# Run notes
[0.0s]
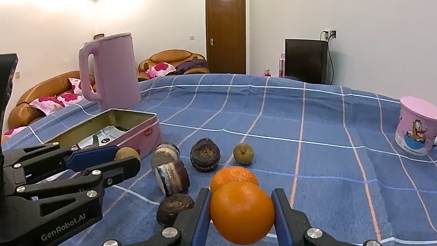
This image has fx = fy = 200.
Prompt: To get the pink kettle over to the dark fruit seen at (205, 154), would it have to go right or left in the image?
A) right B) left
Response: A) right

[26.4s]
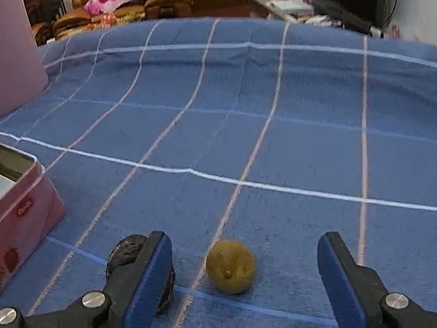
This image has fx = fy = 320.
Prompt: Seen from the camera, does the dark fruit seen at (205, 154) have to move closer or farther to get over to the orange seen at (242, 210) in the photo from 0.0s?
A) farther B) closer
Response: B) closer

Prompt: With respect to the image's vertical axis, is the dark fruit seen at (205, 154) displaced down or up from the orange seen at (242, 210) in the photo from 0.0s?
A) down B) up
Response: B) up

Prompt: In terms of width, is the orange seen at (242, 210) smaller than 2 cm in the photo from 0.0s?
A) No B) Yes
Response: A) No

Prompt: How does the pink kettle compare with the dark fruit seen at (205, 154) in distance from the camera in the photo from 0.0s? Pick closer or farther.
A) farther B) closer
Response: A) farther

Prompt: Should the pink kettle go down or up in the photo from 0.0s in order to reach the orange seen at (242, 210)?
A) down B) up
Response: A) down

